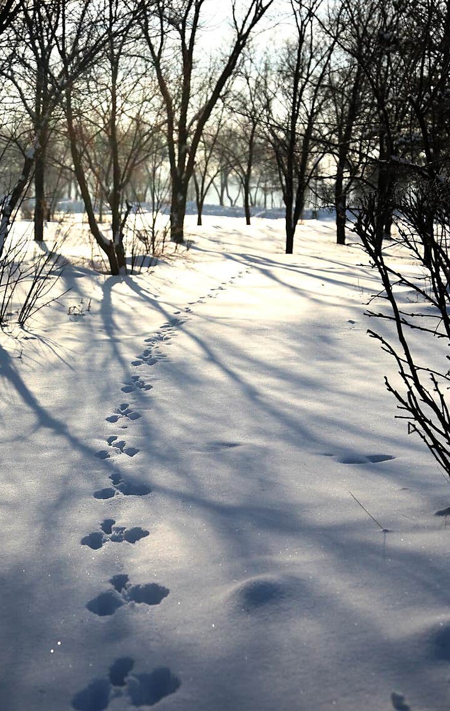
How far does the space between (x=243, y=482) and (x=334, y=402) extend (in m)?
1.34

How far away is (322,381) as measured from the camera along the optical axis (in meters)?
4.61

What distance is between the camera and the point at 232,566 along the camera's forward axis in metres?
2.26

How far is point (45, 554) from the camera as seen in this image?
2.39 meters

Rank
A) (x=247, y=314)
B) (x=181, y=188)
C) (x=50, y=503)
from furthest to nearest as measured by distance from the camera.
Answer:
1. (x=181, y=188)
2. (x=247, y=314)
3. (x=50, y=503)

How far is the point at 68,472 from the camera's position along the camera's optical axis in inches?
123

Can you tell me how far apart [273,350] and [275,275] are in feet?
19.6

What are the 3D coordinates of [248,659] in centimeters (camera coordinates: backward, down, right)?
(-180, 90, 7)

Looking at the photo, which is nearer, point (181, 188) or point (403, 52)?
point (403, 52)

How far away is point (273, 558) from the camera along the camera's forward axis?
7.50ft

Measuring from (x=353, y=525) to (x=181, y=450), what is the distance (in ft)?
3.95

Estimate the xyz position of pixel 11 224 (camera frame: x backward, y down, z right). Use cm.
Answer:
(-609, -131, -213)

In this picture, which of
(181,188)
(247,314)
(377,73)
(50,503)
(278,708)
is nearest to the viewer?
(278,708)

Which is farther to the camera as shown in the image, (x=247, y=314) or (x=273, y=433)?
(x=247, y=314)

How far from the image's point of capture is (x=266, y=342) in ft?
19.6

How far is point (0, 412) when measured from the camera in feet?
13.0

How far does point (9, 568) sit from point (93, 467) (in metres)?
0.92

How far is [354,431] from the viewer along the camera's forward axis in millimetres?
3568

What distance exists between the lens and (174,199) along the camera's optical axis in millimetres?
18924

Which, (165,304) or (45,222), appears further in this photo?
(45,222)

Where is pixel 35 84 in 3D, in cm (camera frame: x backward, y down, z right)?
(-693, -306, -214)

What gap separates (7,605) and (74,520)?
0.59 meters

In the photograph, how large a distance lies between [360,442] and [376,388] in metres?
1.14
